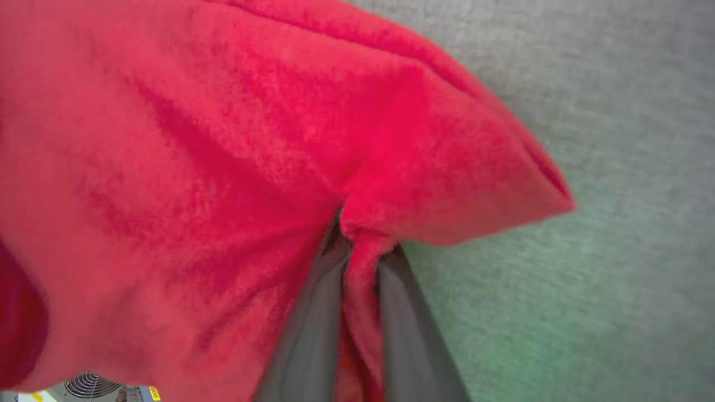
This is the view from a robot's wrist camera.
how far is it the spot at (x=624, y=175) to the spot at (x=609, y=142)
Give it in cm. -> 0.8 centimeters.
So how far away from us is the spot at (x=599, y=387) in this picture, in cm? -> 6.7 centimeters.
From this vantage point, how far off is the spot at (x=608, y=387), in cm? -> 6.6 centimeters.
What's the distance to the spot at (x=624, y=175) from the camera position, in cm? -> 5.5 centimeters.
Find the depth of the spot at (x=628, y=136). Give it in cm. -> 5.3 centimeters.
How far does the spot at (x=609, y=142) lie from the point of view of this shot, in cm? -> 5.5 centimeters.
